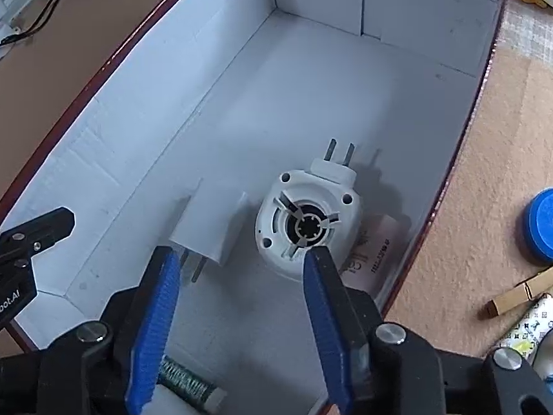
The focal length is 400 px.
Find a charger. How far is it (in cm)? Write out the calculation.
Pixel: (203, 230)
Edge pixels: (180, 216), (233, 244)
Size in the image = √((233 − 180)² + (244 − 216)²) = 60 px
Real size ≈ 3.8 cm
Distance = focal length × real size / size in the image = 400 × 3.8 / 60 = 25.3 cm
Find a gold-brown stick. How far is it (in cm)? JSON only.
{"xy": [526, 292], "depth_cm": 18.5}
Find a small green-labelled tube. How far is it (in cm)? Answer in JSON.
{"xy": [188, 386], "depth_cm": 20.8}
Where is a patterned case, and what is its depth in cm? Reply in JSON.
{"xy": [532, 330], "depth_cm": 17.4}
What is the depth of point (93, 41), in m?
0.39
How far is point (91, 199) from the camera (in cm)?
25.4
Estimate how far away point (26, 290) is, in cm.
16.1
